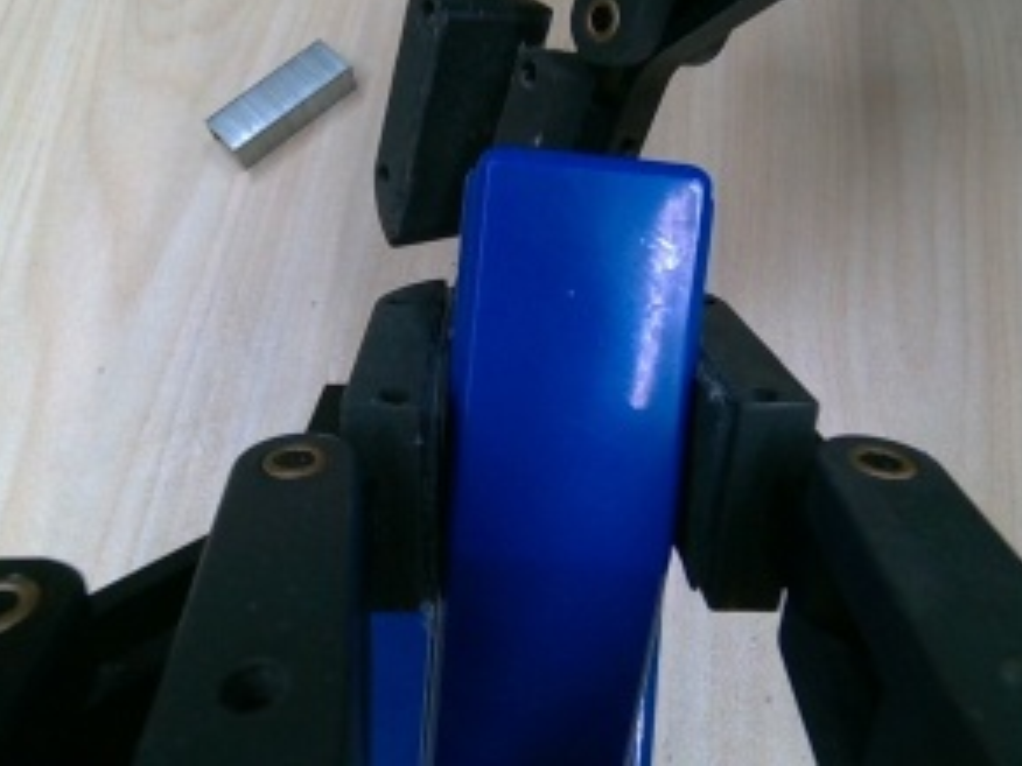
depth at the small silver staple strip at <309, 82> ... 18 cm
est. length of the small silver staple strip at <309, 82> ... 4 cm
